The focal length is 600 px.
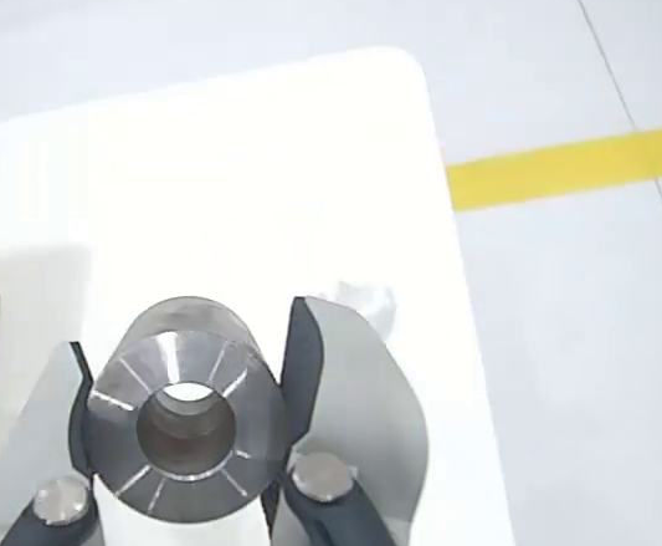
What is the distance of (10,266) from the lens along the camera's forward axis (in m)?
0.405

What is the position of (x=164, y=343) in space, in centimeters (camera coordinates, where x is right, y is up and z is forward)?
(-2.9, -1.4, 10.0)

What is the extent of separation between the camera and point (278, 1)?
1.406m

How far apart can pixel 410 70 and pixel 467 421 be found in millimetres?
256

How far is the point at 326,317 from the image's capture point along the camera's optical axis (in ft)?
0.372

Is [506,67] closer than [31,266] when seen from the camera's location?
No

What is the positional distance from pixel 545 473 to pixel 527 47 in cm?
81.3

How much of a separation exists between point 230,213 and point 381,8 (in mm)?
1093

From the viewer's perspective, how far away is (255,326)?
382mm

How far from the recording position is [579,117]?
3.981 feet

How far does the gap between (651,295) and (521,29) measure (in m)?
0.597

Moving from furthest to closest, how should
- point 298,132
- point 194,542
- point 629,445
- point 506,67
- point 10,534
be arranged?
point 506,67 → point 629,445 → point 298,132 → point 194,542 → point 10,534

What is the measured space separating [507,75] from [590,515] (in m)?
0.802

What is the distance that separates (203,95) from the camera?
461 mm

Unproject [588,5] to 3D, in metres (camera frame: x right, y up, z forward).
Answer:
(0.495, 0.516, 1.328)

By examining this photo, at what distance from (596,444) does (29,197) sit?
0.854 m

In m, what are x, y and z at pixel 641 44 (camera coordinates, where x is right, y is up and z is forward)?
(0.574, 0.421, 1.281)

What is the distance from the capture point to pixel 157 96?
1.510ft

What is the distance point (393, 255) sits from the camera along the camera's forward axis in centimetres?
40.4

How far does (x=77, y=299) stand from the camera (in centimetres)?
39.4

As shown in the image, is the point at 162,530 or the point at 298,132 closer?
the point at 162,530

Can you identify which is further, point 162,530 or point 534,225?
point 534,225

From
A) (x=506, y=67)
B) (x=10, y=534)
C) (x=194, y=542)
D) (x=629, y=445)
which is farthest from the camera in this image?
(x=506, y=67)
